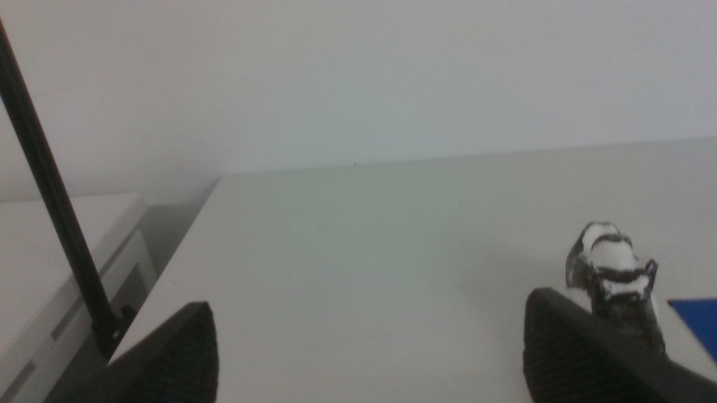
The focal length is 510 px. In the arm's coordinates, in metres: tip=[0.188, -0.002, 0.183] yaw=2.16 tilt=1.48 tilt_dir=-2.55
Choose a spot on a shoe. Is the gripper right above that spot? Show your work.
Shoe: at (615, 281)
Spot straight below the gripper: below the picture
Gap right in the picture ≈ 0.141 m
Gap up in the picture ≈ 0.151 m
Picture right, in the arm's axes = (cos(yaw), sin(yaw)) = (cos(2.16), sin(2.16)) = (-0.556, 0.831)
Picture up, in the arm's axes = (-sin(yaw), cos(yaw)) = (-0.831, -0.556)
Move = gap right × picture right + gap up × picture up = 0.141 × (-0.556, 0.831) + 0.151 × (-0.831, -0.556) = (-0.204, 0.033) m
Target = tip + move = (0.188, -0.002) + (-0.204, 0.033) = (-0.016, 0.031) m
Distance to move = √((-0.204)² + 0.033²) = 0.207 m
Lined up (within 0.02 m)? 0.207 ≥ 0.02, so no
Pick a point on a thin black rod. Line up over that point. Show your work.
Thin black rod: at (56, 190)
Spot straight below the gripper: below the picture
Gap right in the picture ≈ -0.271 m
Gap up in the picture ≈ 0.311 m
Picture right, in the arm's axes = (cos(yaw), sin(yaw)) = (cos(2.16), sin(2.16)) = (-0.556, 0.831)
Picture up, in the arm's axes = (-sin(yaw), cos(yaw)) = (-0.831, -0.556)
Move = gap right × picture right + gap up × picture up = -0.271 × (-0.556, 0.831) + 0.311 × (-0.831, -0.556) = (-0.108, -0.398) m
Target = tip + move = (0.188, -0.002) + (-0.108, -0.398) = (0.080, -0.400) m
Distance to move = √((-0.108)² + (-0.398)²) = 0.412 m
Already lined up (within 0.02 m)? 0.412 ≥ 0.02, so no
